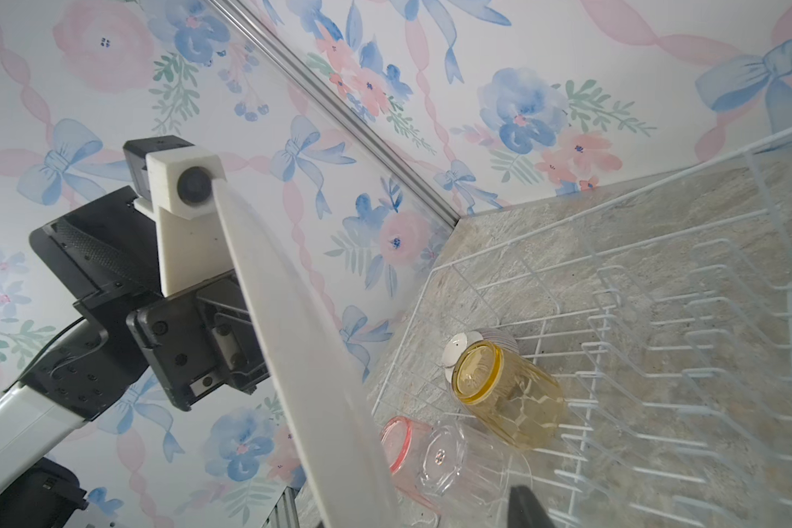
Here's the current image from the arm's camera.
Prompt: How far is the dish rack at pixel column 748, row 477 from my fingertips, in centimeters?
Response: 27.8 centimeters

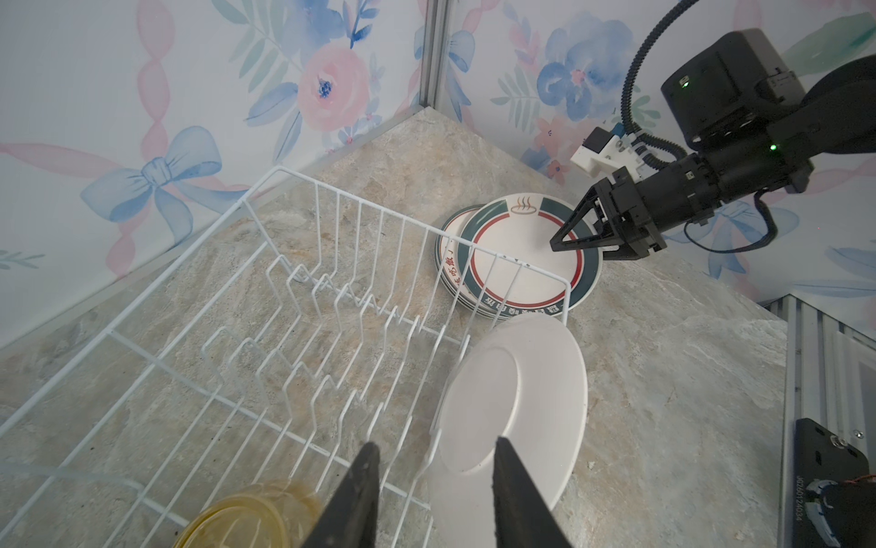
Prompt: How far is the plate at pixel column 515, row 225 from my fingertips, in centimeters?
Response: 39.6 centimeters

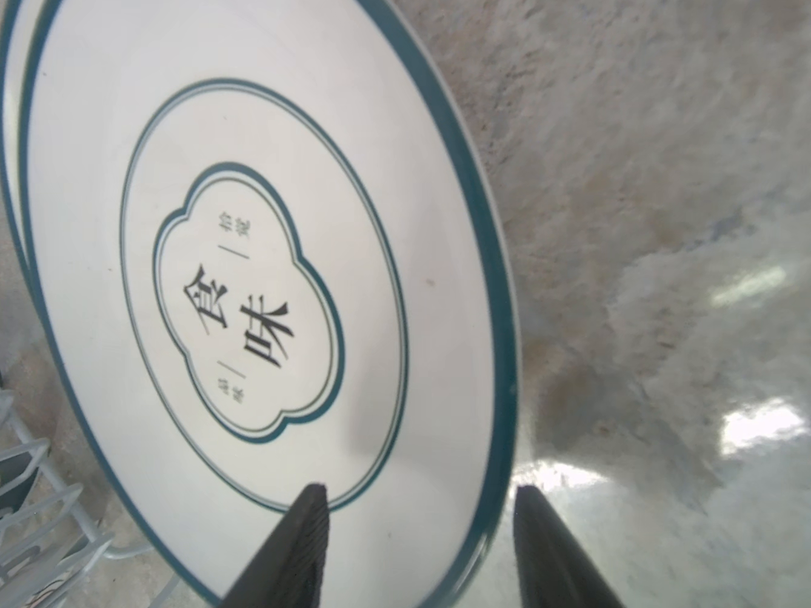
Prompt: How far is the top plate at pixel column 254, row 225 from my fingertips, in centimeters?
Response: 8.0 centimeters

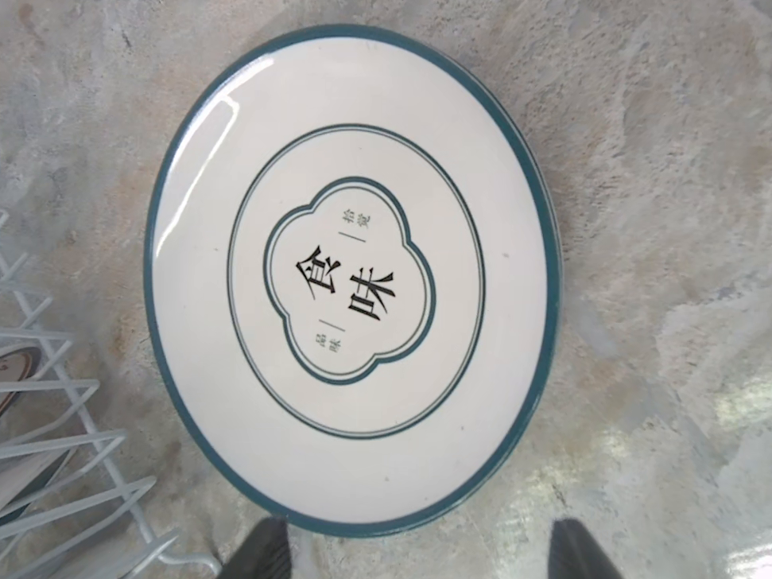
Prompt: How far is the top plate at pixel column 355, row 245 from my fingertips, in centimeters?
Response: 13.1 centimeters

